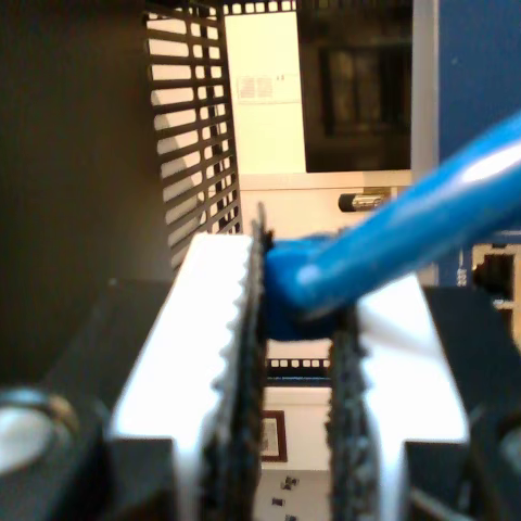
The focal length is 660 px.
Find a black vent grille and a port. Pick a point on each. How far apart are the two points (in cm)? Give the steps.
Black vent grille: at (186, 43), depth ≈ 44.5 cm
Port: at (492, 276), depth ≈ 17.2 cm
Gap across the image ≈ 19.9 cm
Depth gap = 44.5 − 17.2 = 27.3 cm
Straight-line distance = √(gap across the image² + depth gap²) = √(19.9² + 27.3²) = 33.8 cm
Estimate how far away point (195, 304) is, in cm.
8.7
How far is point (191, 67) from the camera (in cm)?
45.4
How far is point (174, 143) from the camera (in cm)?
42.2
